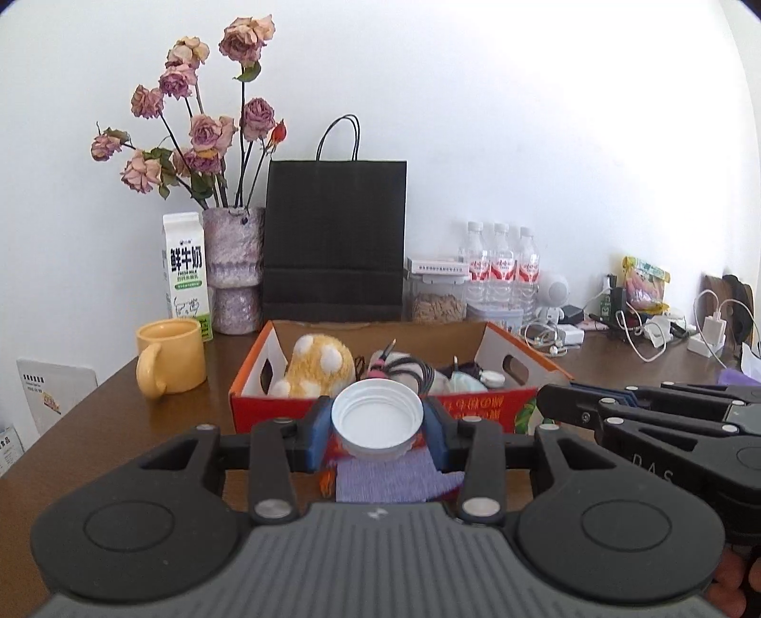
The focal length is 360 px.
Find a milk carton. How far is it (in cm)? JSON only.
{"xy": [183, 252], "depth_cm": 54.5}
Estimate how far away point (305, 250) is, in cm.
62.4
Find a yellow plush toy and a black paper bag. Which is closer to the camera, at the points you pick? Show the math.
Yellow plush toy: at (321, 368), depth ≈ 32.6 cm
Black paper bag: at (334, 219), depth ≈ 61.5 cm
Depths: 32.6 < 61.5
Answer: yellow plush toy
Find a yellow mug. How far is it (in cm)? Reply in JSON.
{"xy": [170, 346], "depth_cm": 38.8}
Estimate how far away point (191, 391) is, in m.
0.415
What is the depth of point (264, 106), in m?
0.486
